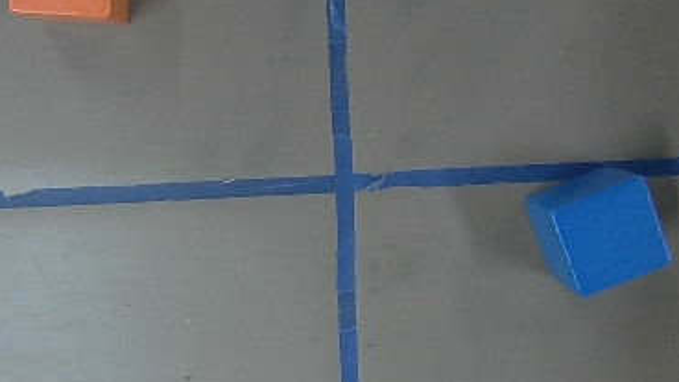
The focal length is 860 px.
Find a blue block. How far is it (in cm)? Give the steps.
Pixel: (598, 226)
Opposite edges: (542, 251), (656, 209)
Size in the image = √((656 - 542)² + (251 - 209)²) = 121 px
True size ≈ 6.1 cm
Depth = focal length × true size / size in the image = 860 × 6.1 / 121 = 43.4 cm
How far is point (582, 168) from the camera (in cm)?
46.9
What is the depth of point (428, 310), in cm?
48.5
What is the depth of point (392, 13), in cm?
45.7
